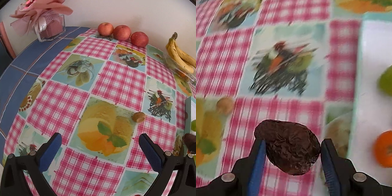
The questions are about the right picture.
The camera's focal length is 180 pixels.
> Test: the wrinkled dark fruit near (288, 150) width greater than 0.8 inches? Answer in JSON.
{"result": true}
